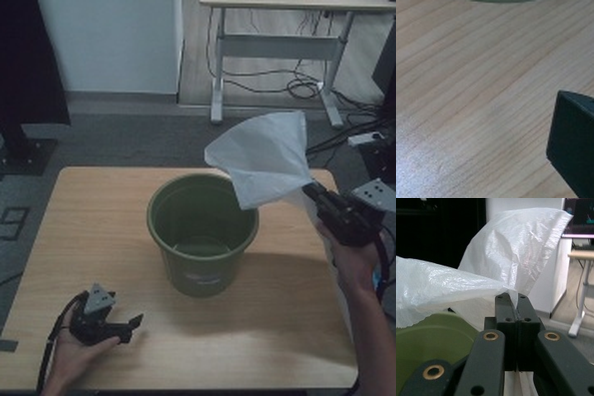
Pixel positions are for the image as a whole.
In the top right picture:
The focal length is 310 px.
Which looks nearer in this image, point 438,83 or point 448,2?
point 438,83

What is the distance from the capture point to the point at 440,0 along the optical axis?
188 millimetres

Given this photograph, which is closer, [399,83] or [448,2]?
[399,83]

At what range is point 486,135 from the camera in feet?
0.47

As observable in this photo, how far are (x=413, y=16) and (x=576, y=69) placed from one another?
9.6 cm

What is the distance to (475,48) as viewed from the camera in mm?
173

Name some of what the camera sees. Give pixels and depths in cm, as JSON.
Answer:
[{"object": "counter", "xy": [420, 122], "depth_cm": 13.8}]

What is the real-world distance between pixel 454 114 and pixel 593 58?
8.9cm

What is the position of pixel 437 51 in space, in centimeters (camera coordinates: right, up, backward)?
(-3.1, 2.6, -16.5)

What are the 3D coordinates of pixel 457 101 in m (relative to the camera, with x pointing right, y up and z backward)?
(-0.019, -0.001, -0.150)

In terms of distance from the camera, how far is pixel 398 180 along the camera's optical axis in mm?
120

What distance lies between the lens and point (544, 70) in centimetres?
17.6

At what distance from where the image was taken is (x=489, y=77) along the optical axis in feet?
0.54

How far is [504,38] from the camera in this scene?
0.18 metres

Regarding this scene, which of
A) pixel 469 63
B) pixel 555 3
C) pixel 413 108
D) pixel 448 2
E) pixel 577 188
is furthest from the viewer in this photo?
pixel 555 3

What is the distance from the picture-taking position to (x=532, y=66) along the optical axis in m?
0.17

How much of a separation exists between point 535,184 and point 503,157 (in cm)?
1.7

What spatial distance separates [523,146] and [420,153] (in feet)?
0.15
